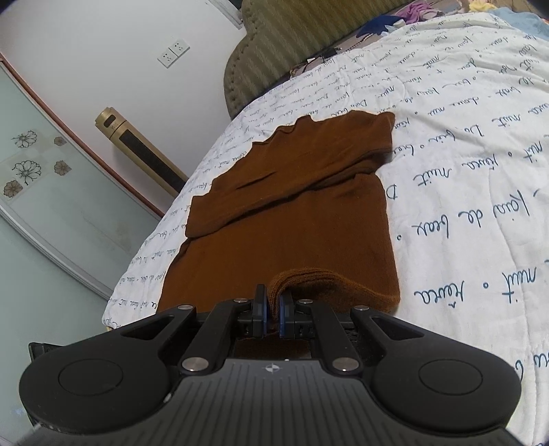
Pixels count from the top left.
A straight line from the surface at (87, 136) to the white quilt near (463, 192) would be 1747 mm long.
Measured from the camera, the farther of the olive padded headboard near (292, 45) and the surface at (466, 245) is the olive padded headboard near (292, 45).
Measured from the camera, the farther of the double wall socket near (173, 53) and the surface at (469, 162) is the double wall socket near (173, 53).
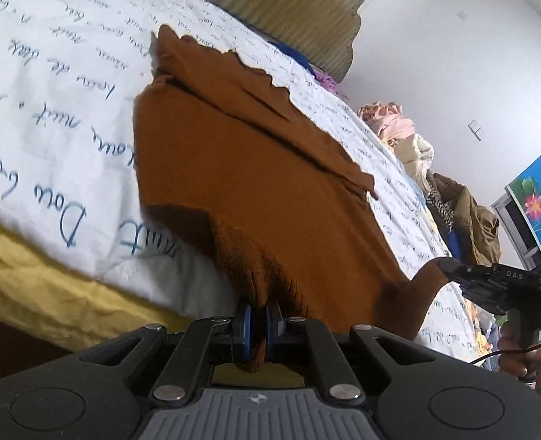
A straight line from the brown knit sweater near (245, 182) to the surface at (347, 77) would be 2723 mm long.
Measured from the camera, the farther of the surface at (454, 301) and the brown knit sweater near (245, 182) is the surface at (454, 301).
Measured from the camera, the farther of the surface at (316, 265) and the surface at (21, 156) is the surface at (316, 265).
